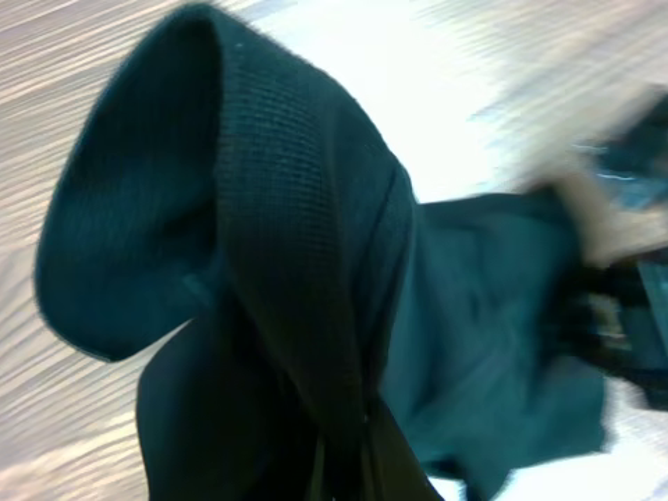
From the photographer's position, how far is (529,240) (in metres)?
0.274

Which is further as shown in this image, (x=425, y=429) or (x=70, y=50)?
(x=70, y=50)

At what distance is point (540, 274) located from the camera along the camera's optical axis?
0.890 feet

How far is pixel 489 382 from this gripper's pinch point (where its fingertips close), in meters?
0.197

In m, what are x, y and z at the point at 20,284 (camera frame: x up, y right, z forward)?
(-0.021, -0.195, 0.284)

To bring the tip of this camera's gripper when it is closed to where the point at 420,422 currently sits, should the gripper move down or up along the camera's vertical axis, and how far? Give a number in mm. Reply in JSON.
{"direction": "down", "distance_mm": 66}

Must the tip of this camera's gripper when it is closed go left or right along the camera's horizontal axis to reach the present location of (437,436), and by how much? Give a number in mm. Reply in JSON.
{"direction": "right", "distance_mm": 60}

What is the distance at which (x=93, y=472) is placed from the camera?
284 millimetres

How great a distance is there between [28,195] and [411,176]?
0.242 metres

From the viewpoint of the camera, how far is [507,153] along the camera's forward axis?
0.965 ft

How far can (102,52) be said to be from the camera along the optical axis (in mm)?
288

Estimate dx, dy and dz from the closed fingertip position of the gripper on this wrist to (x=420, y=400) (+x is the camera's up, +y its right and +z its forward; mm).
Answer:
(-53, 50, 167)

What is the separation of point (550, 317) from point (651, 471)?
13.7 cm

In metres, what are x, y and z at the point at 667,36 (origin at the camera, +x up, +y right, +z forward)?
(0.145, 0.226, 0.298)

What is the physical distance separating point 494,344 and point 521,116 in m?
0.150

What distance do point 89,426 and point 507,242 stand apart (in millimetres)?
282

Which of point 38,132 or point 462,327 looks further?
point 38,132

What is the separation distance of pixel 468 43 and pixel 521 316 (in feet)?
0.588

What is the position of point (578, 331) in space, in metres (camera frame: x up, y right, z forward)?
(-0.045, 0.135, 0.245)

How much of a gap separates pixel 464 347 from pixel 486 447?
0.066 meters

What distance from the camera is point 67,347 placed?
28.4cm

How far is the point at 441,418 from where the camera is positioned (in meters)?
0.263

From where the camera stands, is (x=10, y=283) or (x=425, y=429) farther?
(x=10, y=283)

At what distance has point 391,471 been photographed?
0.199 feet

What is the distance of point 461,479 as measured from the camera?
272 millimetres
